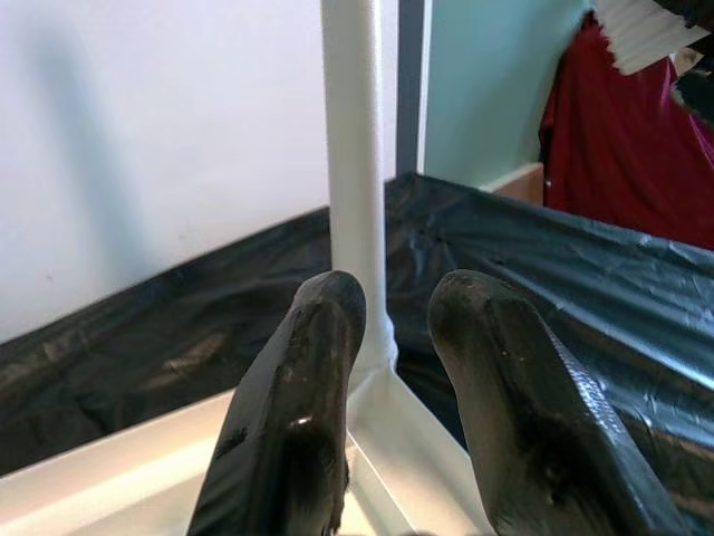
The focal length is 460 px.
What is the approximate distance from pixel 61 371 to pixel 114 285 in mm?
126

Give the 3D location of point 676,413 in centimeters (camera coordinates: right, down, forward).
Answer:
(22.7, 10.7, 32.2)

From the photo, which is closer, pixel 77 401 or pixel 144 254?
pixel 77 401

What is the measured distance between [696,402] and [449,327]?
347mm

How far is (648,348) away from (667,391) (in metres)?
0.052

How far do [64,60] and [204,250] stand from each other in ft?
0.744

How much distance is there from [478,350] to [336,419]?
0.025m

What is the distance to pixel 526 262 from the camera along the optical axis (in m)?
0.517

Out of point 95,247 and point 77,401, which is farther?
point 95,247

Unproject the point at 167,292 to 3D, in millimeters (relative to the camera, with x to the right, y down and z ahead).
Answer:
(-198, 28, 469)

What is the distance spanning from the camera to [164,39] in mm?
428

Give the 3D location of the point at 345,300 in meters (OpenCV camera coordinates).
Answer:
(-0.003, 0.007, 0.088)

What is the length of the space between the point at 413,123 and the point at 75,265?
1.780 ft

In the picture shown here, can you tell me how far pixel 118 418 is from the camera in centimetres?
31.6

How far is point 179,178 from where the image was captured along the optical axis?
0.485 meters

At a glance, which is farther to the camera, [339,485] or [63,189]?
[63,189]

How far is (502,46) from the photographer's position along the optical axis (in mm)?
868

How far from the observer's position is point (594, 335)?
1.320 feet

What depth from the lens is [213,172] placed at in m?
0.506

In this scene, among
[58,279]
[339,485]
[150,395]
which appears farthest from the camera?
[58,279]

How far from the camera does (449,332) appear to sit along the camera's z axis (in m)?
0.087

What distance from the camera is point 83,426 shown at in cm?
31.3

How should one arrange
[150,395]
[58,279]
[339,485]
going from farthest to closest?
[58,279] > [150,395] > [339,485]
